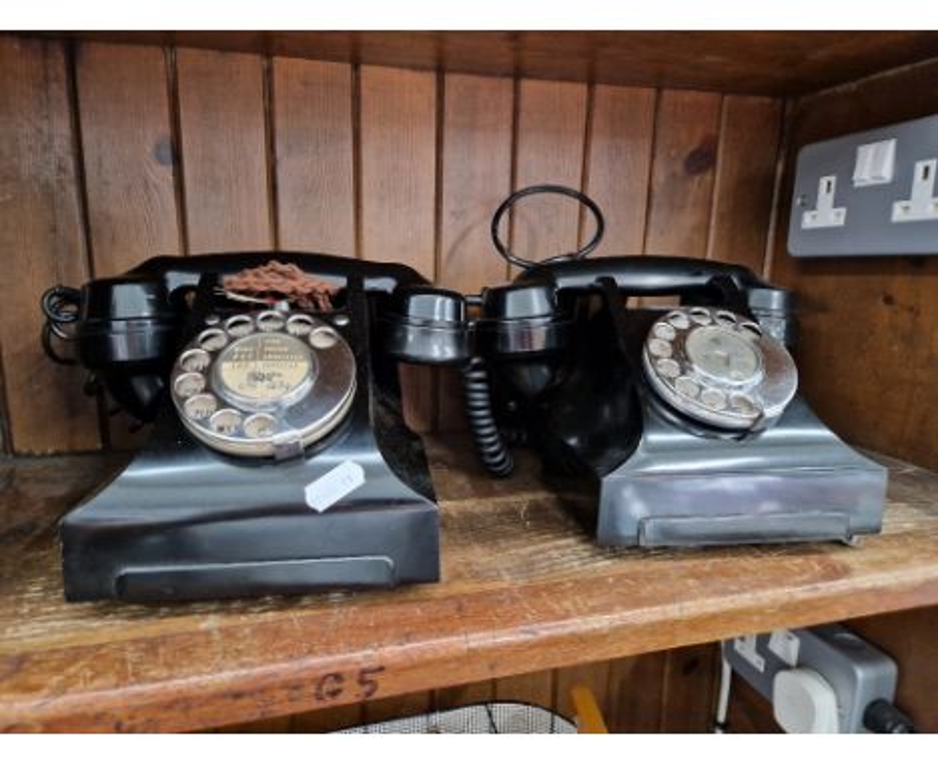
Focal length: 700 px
how far away is the round black cord loop seen at (x=548, y=191) from the spot at pixel (x=650, y=243)
In cm, please.
Answer:
8.6
Okay, the wire mesh basket versus the spot at pixel (x=27, y=650): which one's closer to the camera?
Answer:
spot at pixel (x=27, y=650)
i need the depth for the electrical outlet plate seen at (x=822, y=658)
In cm, please.
Answer:
38.1
